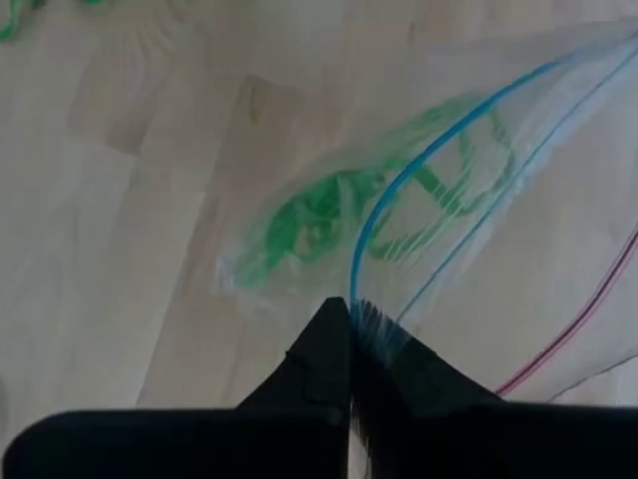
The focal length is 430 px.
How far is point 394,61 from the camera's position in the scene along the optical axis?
0.268m

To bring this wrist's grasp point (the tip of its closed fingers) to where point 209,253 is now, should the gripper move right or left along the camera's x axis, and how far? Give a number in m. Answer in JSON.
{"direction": "left", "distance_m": 0.069}

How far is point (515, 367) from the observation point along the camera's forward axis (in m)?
0.273

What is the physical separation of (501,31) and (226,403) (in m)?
0.286

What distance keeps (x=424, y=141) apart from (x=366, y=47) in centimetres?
6.8

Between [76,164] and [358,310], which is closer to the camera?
[358,310]

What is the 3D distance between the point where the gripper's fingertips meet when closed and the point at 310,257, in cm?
14.6

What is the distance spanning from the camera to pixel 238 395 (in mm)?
244

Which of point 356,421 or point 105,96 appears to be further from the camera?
point 105,96

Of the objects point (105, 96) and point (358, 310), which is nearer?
point (358, 310)

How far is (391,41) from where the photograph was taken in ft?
0.880

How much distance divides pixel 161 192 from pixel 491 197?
0.656ft

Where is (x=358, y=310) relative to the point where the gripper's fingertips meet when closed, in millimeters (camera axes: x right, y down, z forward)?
(2, -4, -15)

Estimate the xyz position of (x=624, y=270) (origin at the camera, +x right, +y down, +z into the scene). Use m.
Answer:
(0.200, 0.021, 0.289)

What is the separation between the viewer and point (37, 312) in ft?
0.750

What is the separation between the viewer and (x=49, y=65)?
235mm

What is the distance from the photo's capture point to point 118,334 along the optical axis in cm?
23.5

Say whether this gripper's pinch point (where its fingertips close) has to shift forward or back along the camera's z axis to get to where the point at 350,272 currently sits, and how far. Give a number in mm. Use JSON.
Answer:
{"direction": "forward", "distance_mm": 149}

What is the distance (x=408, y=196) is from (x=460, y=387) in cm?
21.3

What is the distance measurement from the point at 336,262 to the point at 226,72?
12.9 cm

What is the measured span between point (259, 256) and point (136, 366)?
0.092m

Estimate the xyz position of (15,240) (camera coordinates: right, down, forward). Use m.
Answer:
(-0.166, 0.000, 0.228)

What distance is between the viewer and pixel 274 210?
0.252 m

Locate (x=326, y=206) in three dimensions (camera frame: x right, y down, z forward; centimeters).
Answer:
(0.4, -1.9, 25.7)

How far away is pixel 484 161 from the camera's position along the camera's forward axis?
0.276 meters
